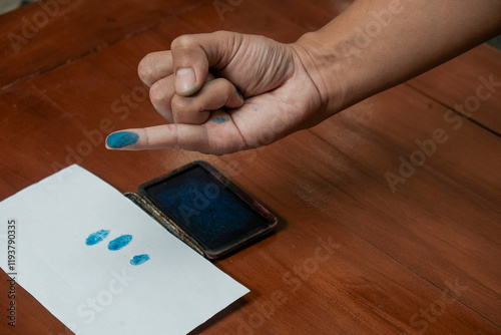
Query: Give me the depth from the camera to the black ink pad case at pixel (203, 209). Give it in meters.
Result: about 0.747m
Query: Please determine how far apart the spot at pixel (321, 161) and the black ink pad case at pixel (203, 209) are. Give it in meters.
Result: about 0.119m
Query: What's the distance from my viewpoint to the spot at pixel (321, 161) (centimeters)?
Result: about 81.0cm
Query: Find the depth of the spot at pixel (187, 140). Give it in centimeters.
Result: about 70.4cm
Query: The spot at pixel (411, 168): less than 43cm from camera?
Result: nope
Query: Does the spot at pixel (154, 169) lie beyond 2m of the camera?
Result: nope
